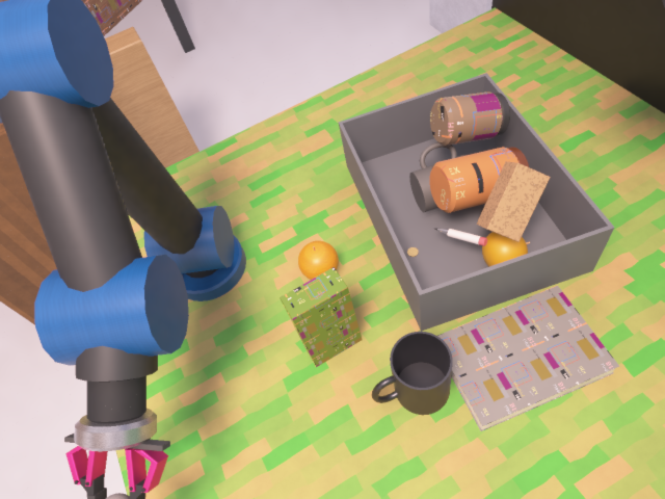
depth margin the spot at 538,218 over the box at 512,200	6.1 inches
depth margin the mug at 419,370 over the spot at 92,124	9.8 inches
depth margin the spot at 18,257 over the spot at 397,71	25.6 inches
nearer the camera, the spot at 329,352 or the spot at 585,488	the spot at 585,488
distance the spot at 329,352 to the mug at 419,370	5.5 inches
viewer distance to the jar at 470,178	31.1 inches
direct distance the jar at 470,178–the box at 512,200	3.2 inches
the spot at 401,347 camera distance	27.9 inches
